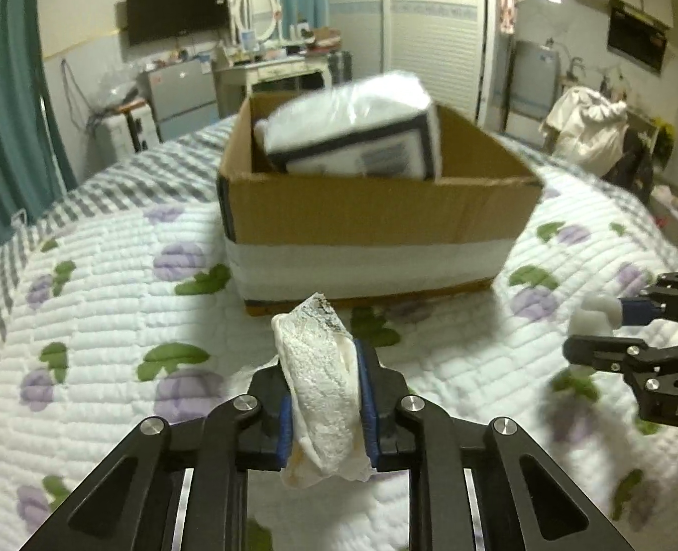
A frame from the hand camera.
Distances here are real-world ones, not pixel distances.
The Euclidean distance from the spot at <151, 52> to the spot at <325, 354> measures 211.4 cm.
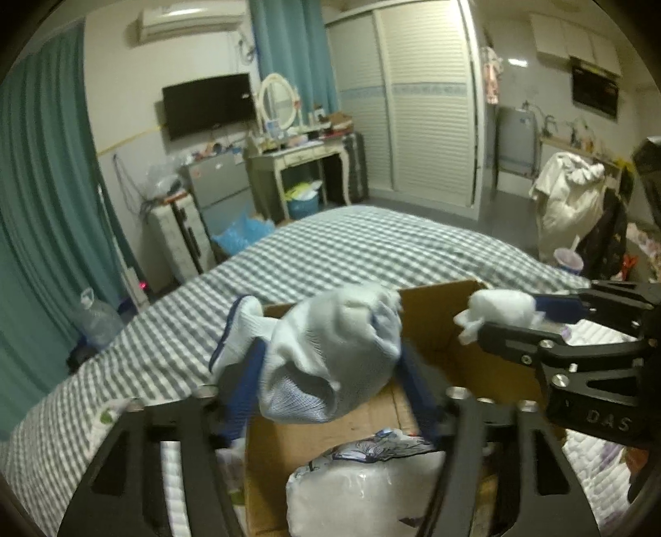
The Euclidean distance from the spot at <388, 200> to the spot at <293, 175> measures 94.1 cm.
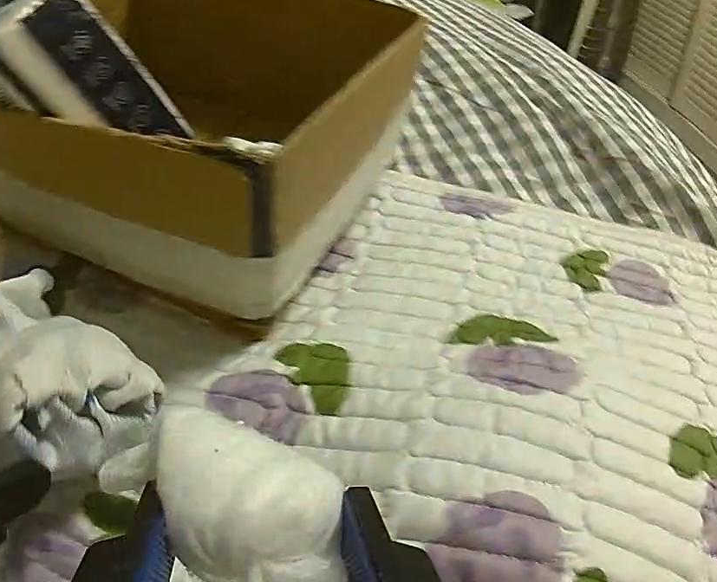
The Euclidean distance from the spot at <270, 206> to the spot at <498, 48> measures 38.8 cm.
